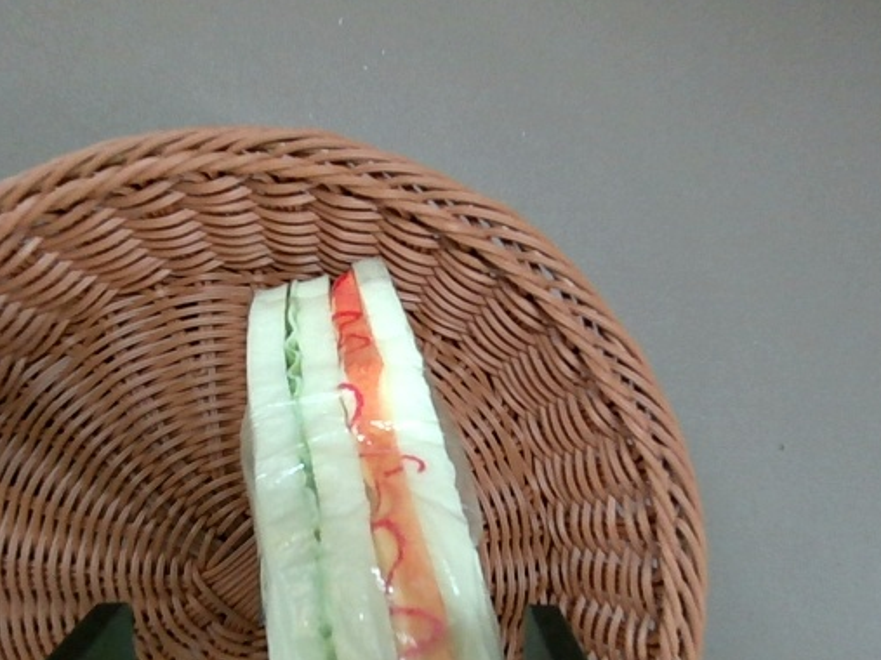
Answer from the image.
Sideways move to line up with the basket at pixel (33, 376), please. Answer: 11.1cm to the left
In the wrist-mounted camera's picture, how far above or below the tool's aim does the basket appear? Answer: 4.8cm up
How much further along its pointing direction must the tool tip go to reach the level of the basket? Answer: 8.4cm
